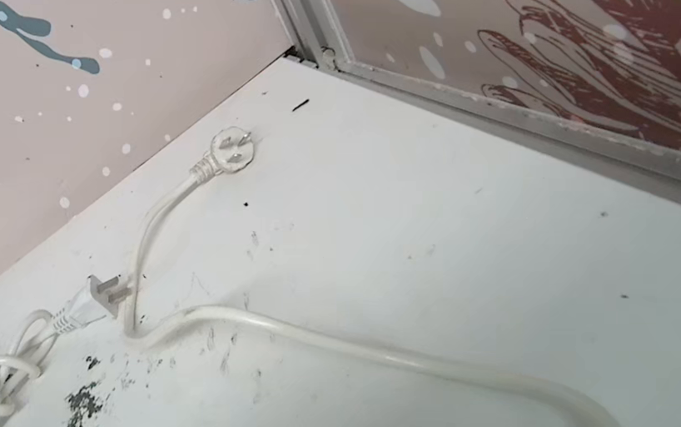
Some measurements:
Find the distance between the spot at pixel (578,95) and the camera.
39.0 centimeters
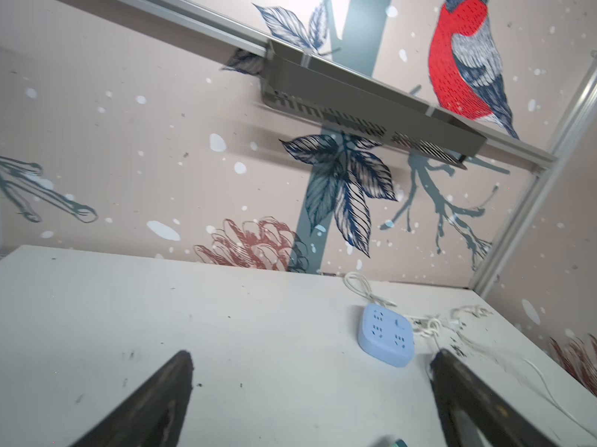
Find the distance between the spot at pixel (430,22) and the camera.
49.3 centimeters
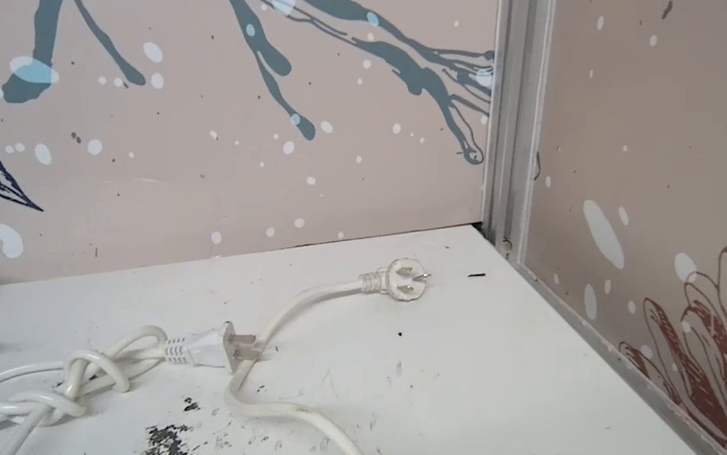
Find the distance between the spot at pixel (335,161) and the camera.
52.3 centimeters
